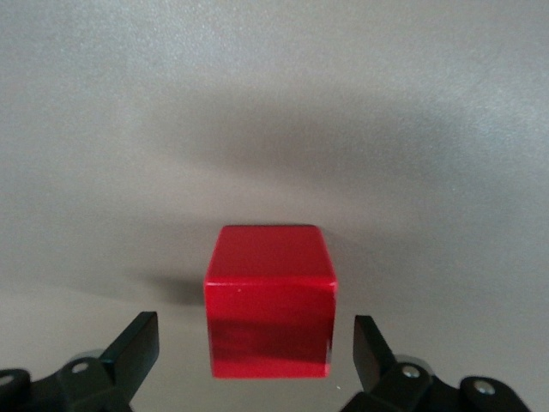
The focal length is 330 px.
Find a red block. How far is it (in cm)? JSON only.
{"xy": [271, 283], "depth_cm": 12.2}
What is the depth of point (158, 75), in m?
0.139
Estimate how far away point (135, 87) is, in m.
0.141
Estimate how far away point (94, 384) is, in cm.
9.8
